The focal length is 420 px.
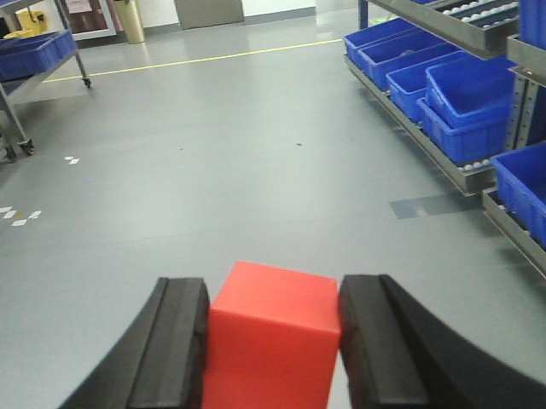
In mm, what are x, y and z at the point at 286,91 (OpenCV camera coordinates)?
(101, -724, 3134)

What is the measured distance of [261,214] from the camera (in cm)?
187.9

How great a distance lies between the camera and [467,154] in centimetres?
160.9

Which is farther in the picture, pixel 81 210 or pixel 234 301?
pixel 81 210

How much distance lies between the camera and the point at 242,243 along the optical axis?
1.726 metres

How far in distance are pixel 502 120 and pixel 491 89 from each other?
0.312m

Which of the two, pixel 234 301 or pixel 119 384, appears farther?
pixel 234 301

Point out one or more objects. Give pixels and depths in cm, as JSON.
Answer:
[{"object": "red block", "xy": [270, 336], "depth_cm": 10.6}]

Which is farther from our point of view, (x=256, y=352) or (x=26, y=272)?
(x=26, y=272)

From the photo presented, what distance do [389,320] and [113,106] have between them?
353.3 centimetres

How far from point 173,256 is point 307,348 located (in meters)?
1.669

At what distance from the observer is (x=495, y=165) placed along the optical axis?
4.409ft

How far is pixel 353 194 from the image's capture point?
6.283 ft

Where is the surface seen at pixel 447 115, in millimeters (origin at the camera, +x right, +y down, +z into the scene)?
(657, -278, 1601)

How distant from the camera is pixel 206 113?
9.723 ft

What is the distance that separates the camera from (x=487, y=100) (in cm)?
178.6

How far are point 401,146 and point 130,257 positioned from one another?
4.729ft

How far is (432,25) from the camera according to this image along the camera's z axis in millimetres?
1655
